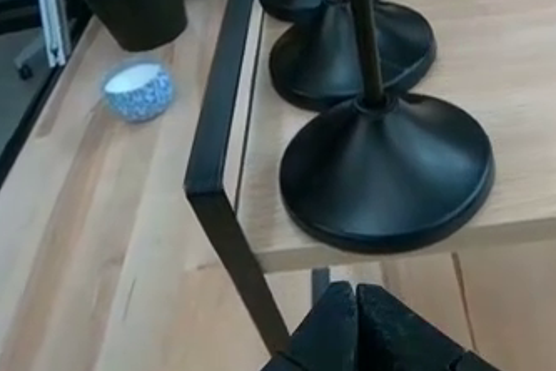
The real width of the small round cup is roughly 6 cm.
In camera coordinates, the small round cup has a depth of 47 cm.
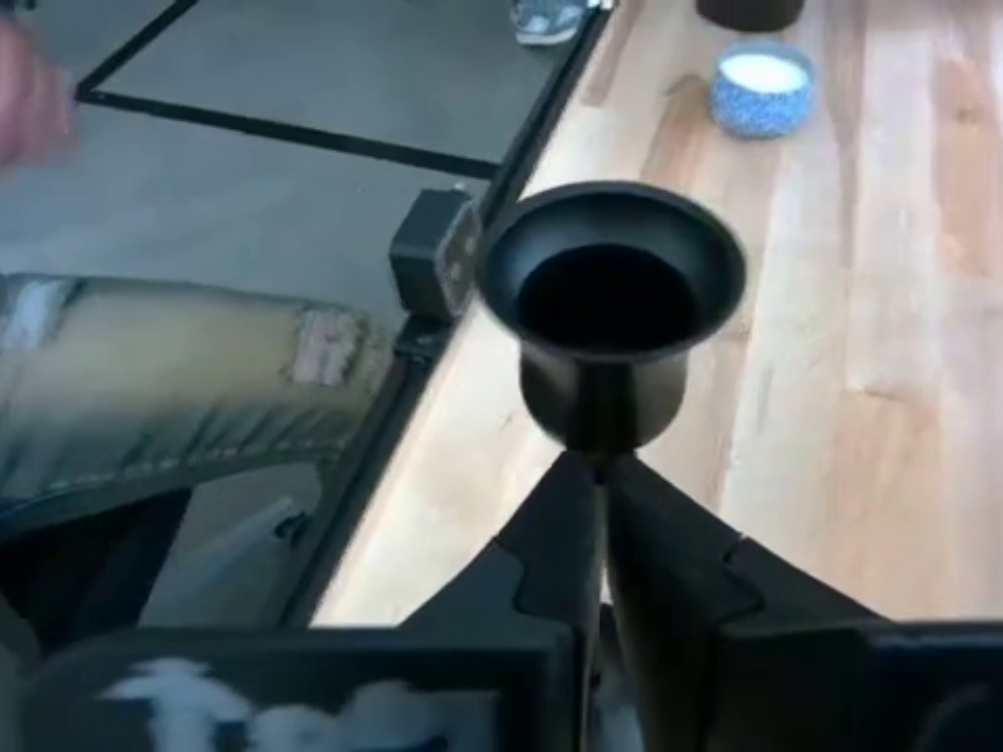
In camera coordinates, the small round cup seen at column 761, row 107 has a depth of 40 cm.
